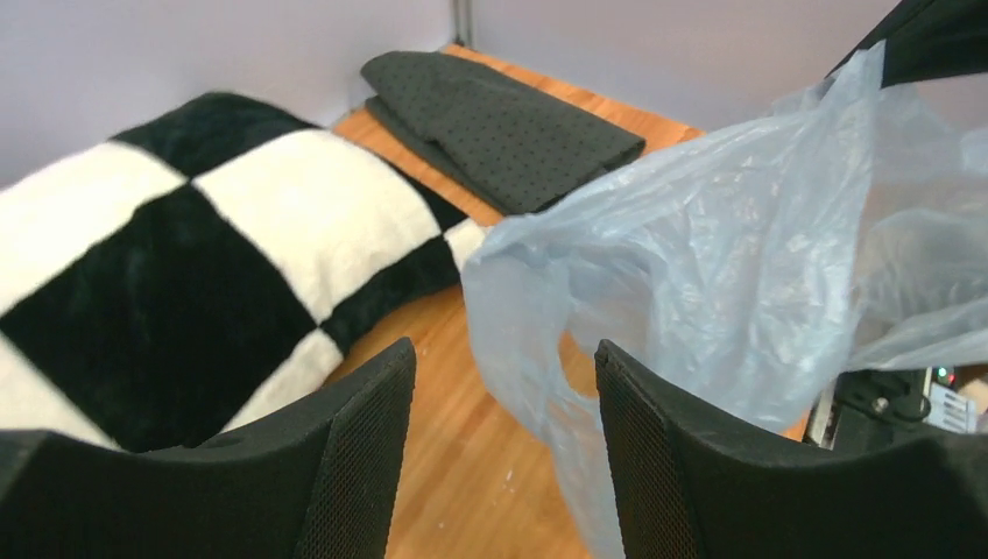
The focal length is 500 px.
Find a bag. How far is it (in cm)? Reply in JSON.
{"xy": [699, 268], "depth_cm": 20.1}
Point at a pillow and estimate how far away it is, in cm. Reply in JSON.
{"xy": [176, 268], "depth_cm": 34.6}
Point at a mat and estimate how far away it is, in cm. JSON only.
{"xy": [501, 117], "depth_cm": 70.1}
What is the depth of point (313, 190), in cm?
41.6
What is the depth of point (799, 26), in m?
0.638
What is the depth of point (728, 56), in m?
0.710
